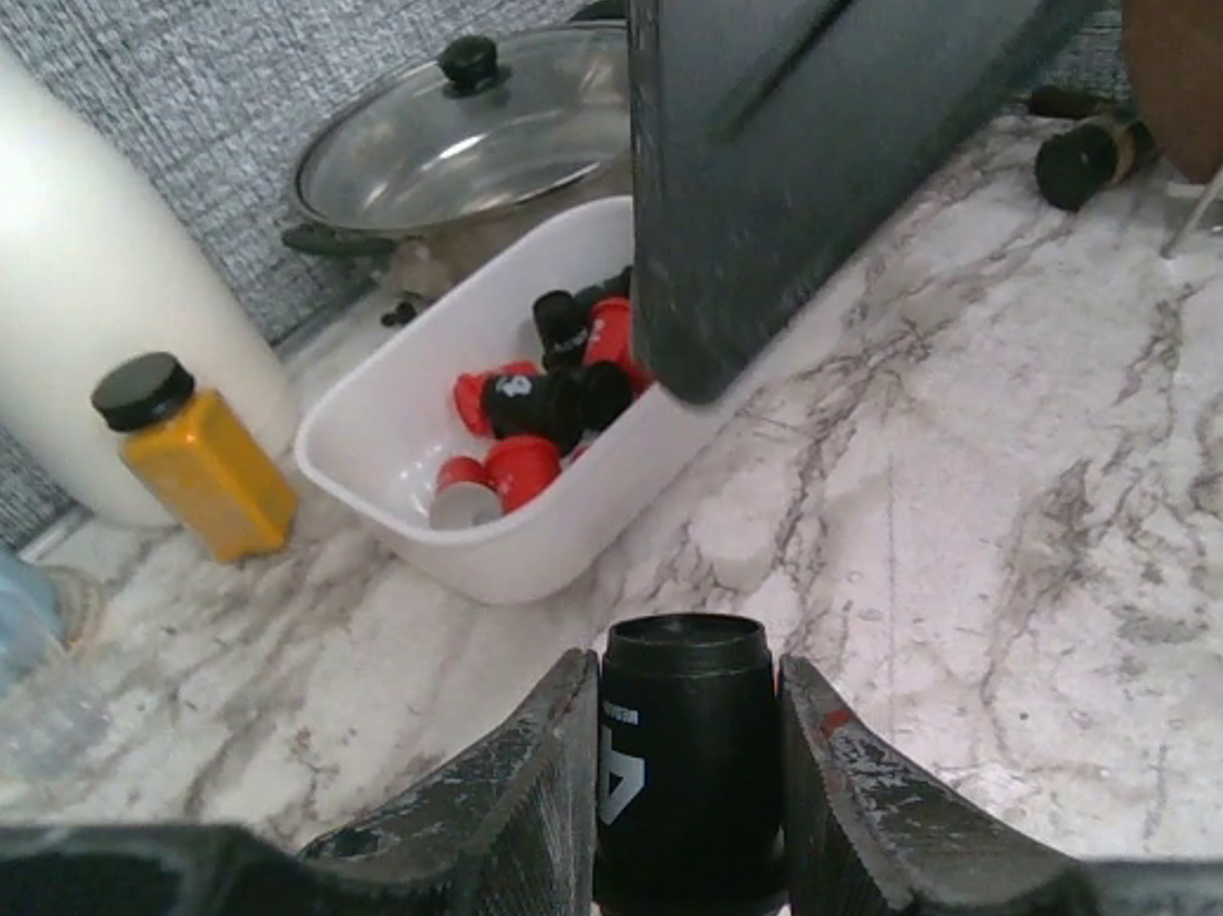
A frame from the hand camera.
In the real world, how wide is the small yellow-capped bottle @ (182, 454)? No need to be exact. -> 0.05 m
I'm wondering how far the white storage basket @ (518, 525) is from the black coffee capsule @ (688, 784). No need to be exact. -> Looks like 0.25 m.
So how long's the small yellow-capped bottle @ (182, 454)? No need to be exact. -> Best guess, 0.11 m.
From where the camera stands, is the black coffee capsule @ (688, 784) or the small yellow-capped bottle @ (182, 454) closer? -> The black coffee capsule.
